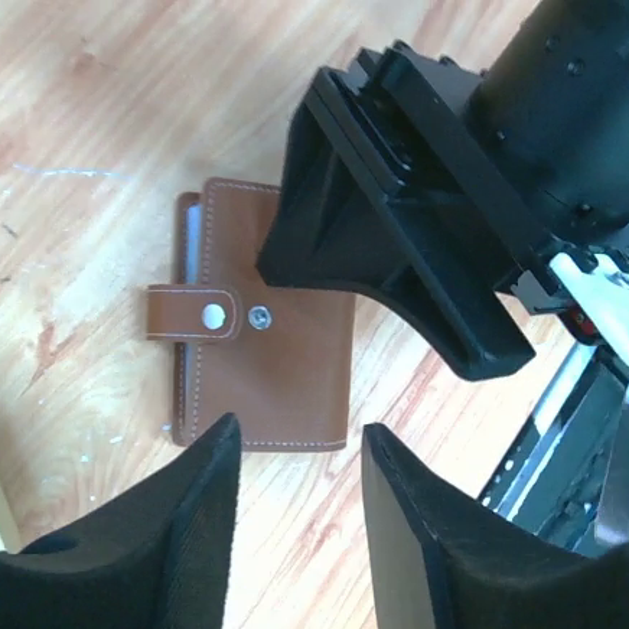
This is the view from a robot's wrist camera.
**Question:** Looking at the image, how far left or right of the fingertips is the brown leather card holder at pixel column 260, row 338? I need it in meters. A rough figure will do.
**Answer:** left 0.02

**Question:** I'd like the distance from the camera to the brown leather card holder at pixel column 260, row 338. I need it in meters. A rough figure will do. Digits only.
**Answer:** 0.24

